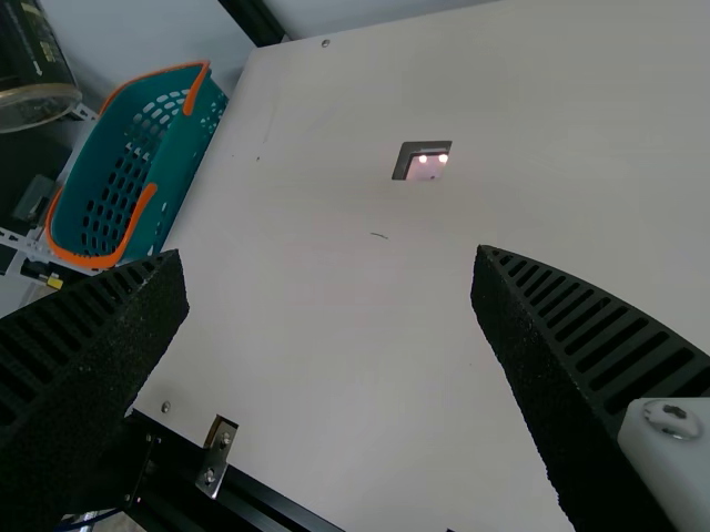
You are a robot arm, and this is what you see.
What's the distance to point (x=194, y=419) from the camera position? 51.8 centimetres.
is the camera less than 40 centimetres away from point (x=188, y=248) No.
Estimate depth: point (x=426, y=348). 41.0 centimetres.
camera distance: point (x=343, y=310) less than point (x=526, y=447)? No.
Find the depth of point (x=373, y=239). 48.4 centimetres.
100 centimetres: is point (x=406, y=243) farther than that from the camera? No.
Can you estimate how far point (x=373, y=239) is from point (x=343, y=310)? 8.5 centimetres.
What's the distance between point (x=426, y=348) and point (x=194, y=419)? 30.0 centimetres.
